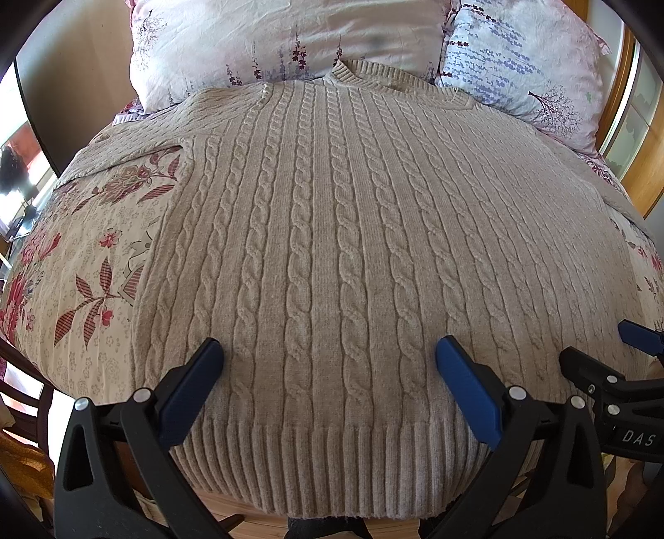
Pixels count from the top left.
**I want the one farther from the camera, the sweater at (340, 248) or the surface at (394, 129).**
the surface at (394, 129)

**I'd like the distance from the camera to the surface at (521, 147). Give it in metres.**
0.228 metres

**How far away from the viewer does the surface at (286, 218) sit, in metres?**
0.149 metres

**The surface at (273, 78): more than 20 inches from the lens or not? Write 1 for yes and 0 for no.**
0

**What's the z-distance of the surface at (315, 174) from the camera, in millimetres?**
171 millimetres

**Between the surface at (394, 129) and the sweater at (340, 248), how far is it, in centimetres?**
15.8 centimetres

